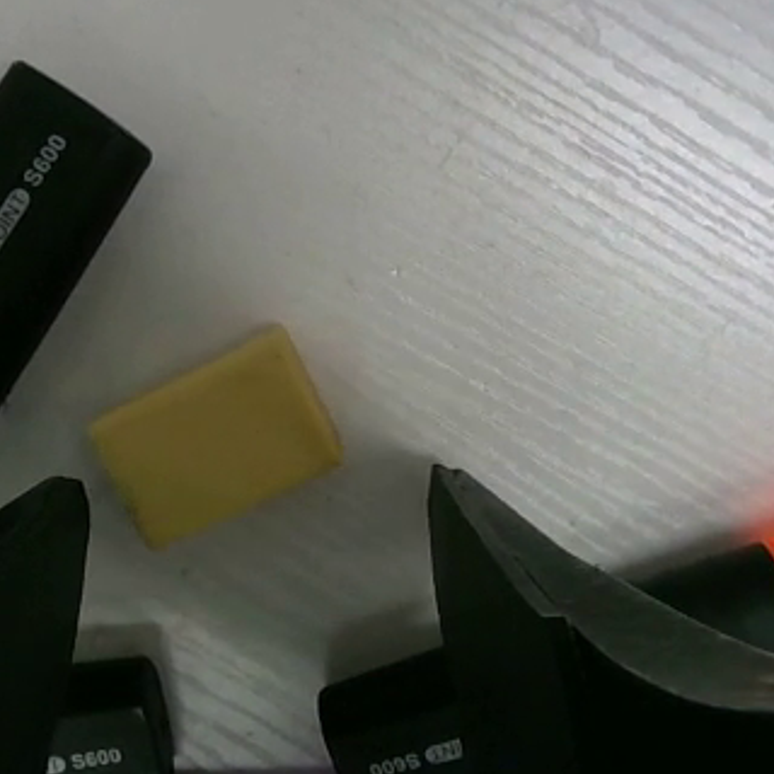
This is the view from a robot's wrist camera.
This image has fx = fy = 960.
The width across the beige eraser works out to 2.2 cm.
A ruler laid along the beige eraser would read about 3.3 cm.
